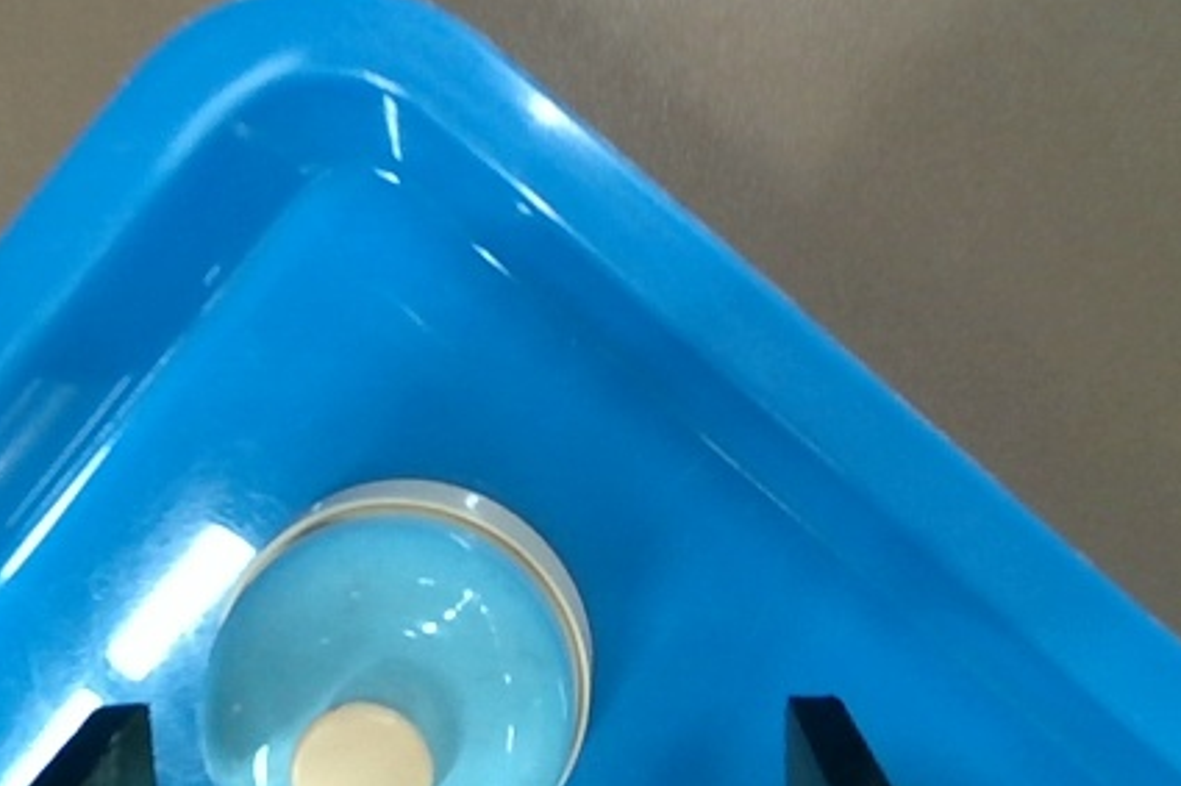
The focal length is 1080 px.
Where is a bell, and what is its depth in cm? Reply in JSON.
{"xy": [401, 701], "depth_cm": 15.6}
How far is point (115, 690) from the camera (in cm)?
19.3
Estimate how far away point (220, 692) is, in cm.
16.3
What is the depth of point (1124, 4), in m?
0.181
